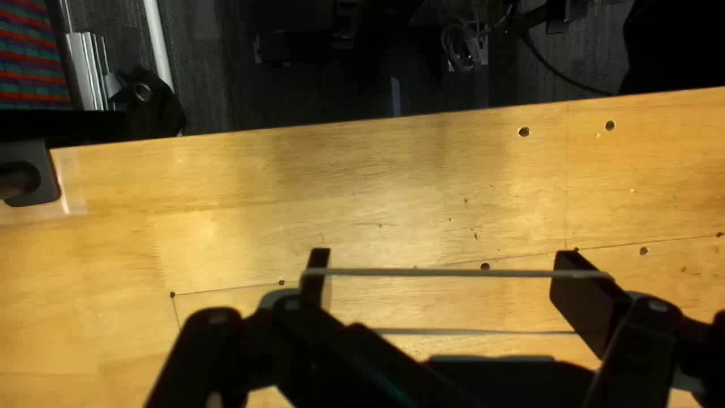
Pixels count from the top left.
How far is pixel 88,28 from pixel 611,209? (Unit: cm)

132.9 centimeters

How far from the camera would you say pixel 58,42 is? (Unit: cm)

106.8 centimeters

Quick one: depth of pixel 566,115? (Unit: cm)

38.2 centimeters

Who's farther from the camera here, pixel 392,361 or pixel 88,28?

Pixel 88,28

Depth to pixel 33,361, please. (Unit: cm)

41.3 centimeters

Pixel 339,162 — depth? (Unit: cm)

38.3 centimeters

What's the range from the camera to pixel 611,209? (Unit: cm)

40.3 centimeters

